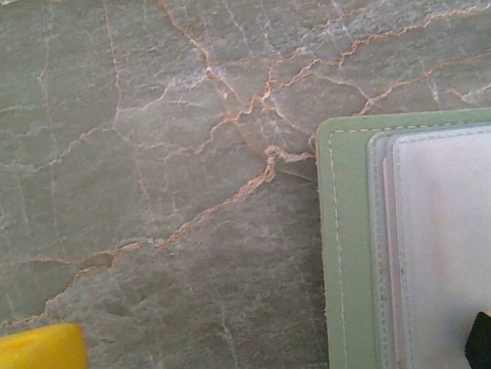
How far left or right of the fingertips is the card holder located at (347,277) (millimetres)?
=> right by 18
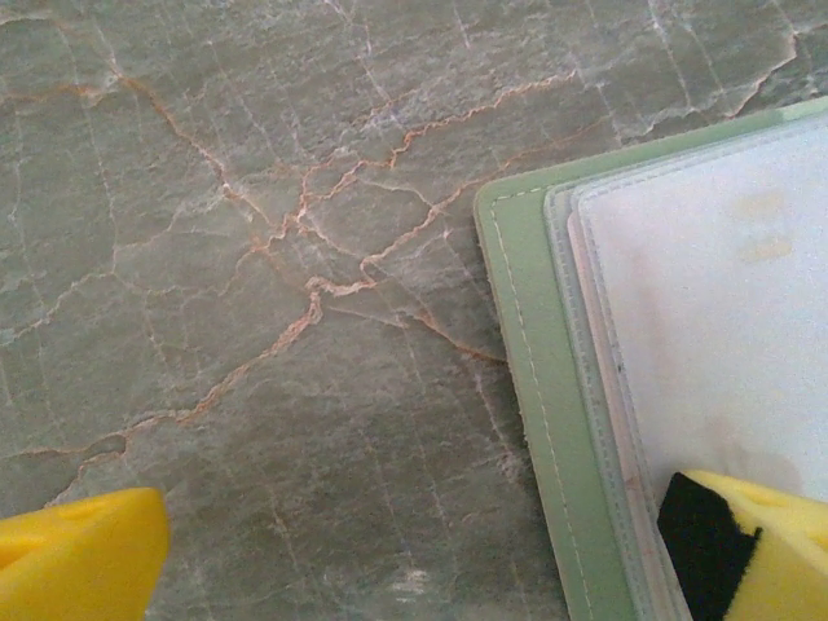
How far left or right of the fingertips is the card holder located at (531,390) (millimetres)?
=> right by 23
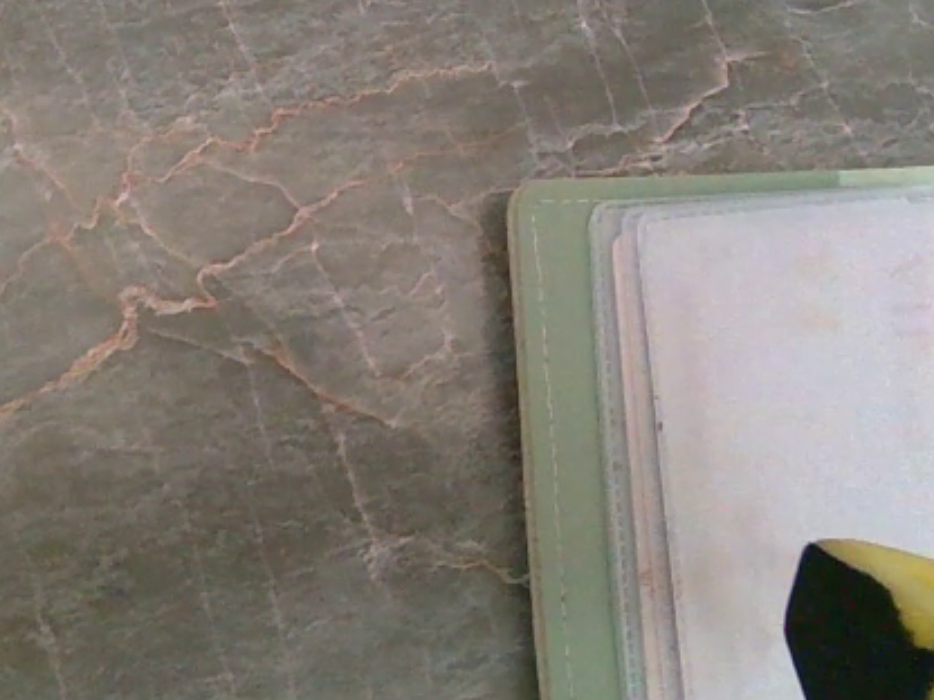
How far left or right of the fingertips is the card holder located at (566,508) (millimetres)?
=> right by 34
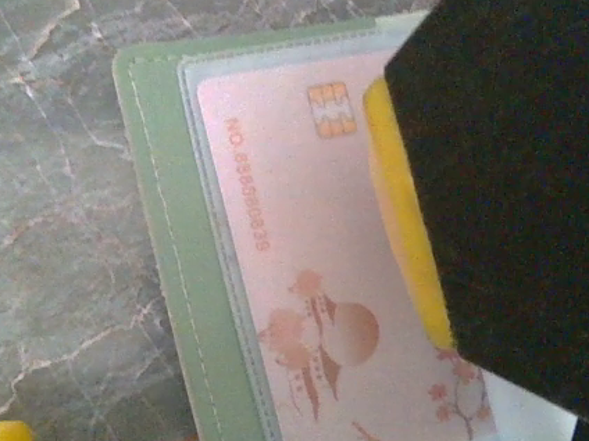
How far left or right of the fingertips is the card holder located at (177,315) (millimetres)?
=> left by 24
